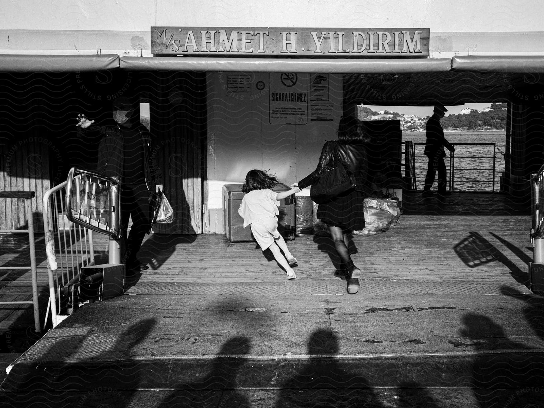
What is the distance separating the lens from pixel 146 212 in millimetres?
5990

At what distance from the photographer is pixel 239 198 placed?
764 centimetres

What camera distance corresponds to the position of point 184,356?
152 inches

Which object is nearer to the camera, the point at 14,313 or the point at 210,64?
the point at 14,313

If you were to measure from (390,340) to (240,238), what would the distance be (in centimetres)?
399

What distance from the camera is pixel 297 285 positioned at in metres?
5.82

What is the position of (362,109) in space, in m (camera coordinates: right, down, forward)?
(2.68, -2.81, 16.89)

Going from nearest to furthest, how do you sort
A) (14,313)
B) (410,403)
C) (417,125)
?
(410,403) → (14,313) → (417,125)

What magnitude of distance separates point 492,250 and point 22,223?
21.6ft

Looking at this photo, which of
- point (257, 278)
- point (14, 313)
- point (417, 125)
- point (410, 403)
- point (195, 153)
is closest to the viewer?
point (410, 403)

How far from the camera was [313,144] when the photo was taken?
27.5 feet

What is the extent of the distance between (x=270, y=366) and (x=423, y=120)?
86.7 ft

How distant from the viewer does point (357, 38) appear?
6386 mm

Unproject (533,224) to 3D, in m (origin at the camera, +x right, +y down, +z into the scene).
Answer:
(2.52, 0.20, 5.45)

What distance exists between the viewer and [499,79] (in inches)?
347

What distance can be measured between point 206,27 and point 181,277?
2804 millimetres

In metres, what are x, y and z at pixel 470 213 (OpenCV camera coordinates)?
(3.45, 0.16, 9.88)

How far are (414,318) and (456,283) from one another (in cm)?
146

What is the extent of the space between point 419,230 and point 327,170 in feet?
11.0

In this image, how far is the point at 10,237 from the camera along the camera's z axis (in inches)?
329

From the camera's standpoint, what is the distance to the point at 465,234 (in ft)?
26.7

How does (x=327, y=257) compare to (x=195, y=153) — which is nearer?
(x=327, y=257)

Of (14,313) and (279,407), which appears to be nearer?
(279,407)
